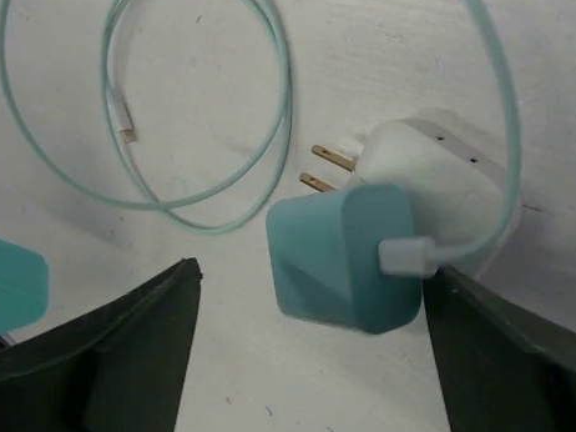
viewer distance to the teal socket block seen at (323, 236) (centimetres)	14
